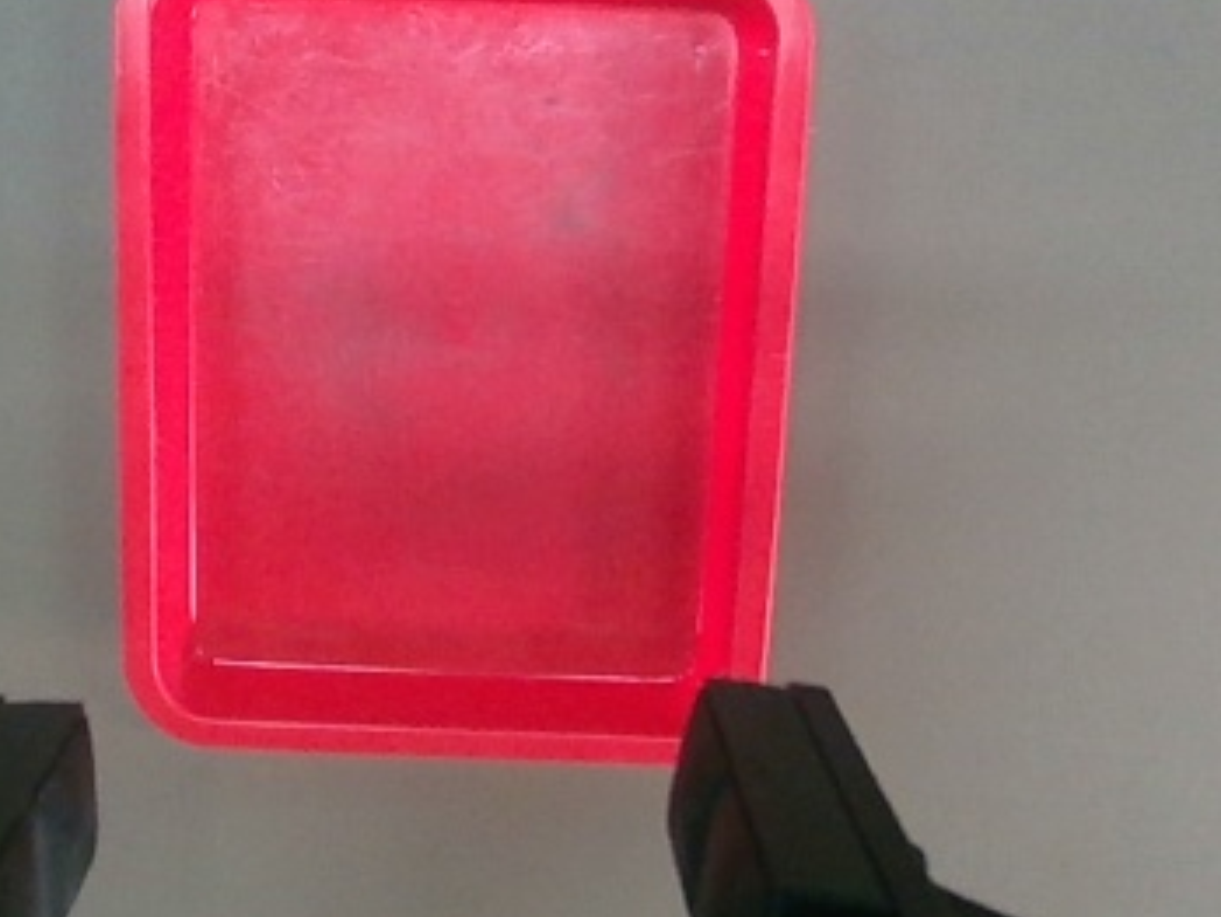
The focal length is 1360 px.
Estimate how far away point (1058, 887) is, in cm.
60.2
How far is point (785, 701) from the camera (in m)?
0.190
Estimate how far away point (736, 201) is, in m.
0.546
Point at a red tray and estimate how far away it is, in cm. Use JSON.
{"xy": [460, 194], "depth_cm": 55.2}
